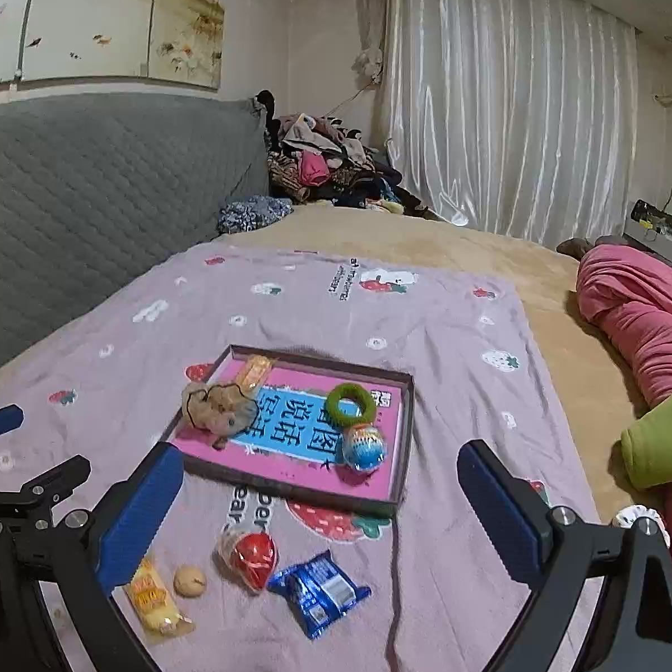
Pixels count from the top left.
* **closer to viewer the blue packet at <319, 591> vs the shallow pink-lined tray:** The blue packet.
* **which farther the yellow snack packet at <152, 598> vs the orange packet at <254, 372>:** The orange packet.
* **range to the foil ball:** 377 mm.
* **camera range to the walnut:** 248 mm.
* **farther item, the beige scrunchie vs the red wrapped sweet:** The beige scrunchie.
* **Distance (the blue packet at <319, 591>, the red wrapped sweet at <253, 557>):** 67 mm.
